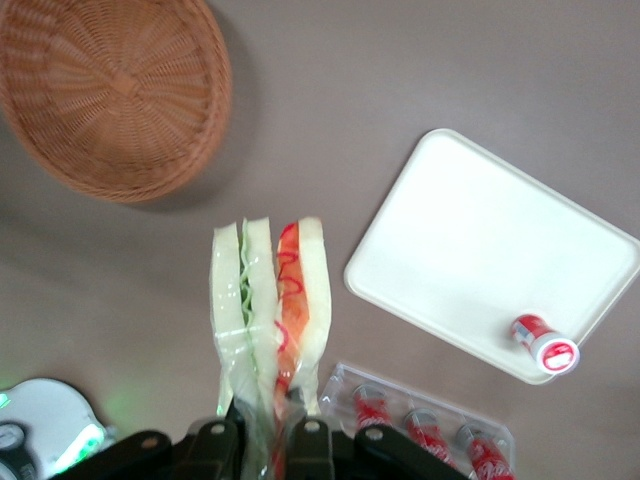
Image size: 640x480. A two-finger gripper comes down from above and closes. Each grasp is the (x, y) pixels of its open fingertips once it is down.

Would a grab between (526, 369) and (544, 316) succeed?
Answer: Yes

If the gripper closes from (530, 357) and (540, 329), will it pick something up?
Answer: No

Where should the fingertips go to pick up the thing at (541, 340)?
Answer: [[525, 363], [564, 326]]

